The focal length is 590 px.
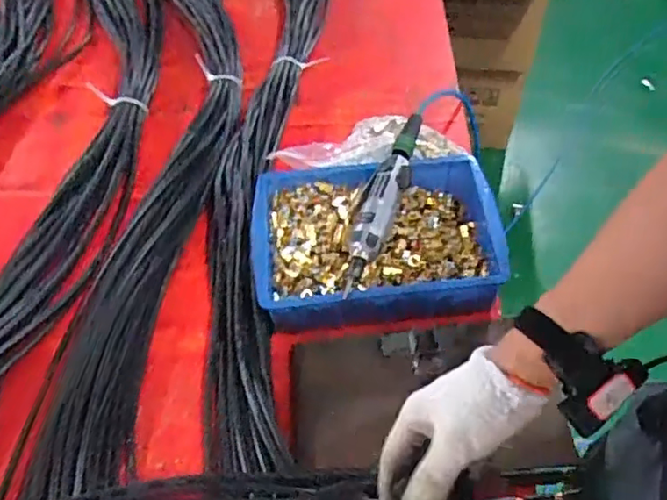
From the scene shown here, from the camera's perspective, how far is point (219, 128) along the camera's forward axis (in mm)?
938

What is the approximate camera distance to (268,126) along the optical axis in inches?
36.25

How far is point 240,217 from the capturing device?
799mm

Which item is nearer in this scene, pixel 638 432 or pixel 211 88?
pixel 638 432

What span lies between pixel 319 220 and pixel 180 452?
307 mm

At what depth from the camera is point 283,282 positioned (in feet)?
2.321

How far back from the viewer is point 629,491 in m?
0.537

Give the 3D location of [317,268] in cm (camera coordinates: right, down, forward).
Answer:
(-1.8, 2.3, 71.1)

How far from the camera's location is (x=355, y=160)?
79.9 cm

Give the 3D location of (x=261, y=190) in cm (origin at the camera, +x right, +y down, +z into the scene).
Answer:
(-9.2, -7.7, 78.7)

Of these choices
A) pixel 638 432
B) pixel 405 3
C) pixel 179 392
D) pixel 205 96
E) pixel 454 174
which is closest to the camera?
pixel 638 432

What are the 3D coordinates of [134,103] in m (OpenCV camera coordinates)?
(-0.303, -0.225, 0.946)

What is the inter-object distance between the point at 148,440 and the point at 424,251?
0.386 meters

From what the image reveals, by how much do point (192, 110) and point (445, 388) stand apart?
0.713 meters

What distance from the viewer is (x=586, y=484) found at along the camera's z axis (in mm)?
593

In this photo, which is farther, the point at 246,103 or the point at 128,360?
the point at 246,103

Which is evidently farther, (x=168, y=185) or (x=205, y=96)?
(x=205, y=96)

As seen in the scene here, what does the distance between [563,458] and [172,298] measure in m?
0.519

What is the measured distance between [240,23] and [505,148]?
106.9 cm

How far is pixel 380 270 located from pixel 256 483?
27.0cm

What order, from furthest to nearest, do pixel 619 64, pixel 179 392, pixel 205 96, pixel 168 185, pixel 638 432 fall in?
pixel 619 64
pixel 205 96
pixel 168 185
pixel 179 392
pixel 638 432

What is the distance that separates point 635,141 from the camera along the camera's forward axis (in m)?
2.247

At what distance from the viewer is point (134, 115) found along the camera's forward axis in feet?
3.092
